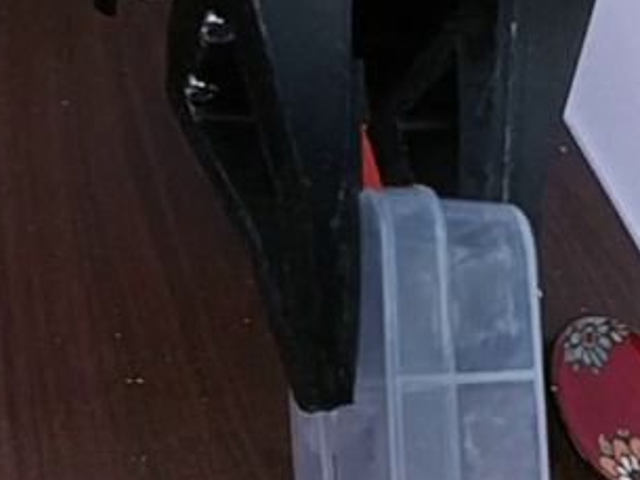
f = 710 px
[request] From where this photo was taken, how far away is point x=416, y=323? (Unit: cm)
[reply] It's about 9.0 centimetres away.
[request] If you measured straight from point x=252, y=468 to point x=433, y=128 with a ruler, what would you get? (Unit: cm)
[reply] Around 28.3 centimetres.
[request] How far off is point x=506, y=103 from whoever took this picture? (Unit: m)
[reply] Estimated at 0.105 metres.
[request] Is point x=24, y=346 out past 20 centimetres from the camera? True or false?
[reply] true
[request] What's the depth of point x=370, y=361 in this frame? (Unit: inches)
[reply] The camera is 3.7 inches from point x=370, y=361.
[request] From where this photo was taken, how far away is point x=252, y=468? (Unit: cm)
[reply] The camera is 37.6 centimetres from point x=252, y=468.
